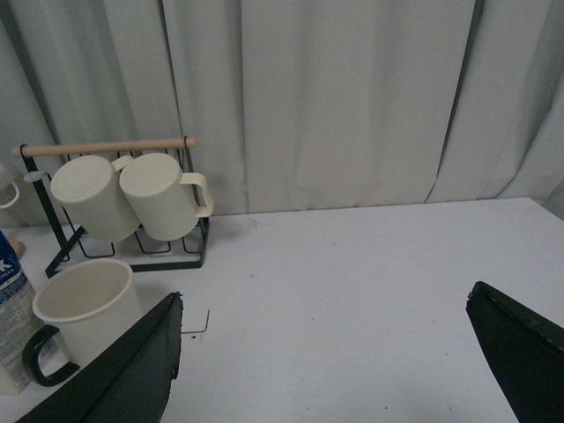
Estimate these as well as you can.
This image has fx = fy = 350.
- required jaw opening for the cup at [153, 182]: 9cm
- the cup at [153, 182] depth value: 43cm
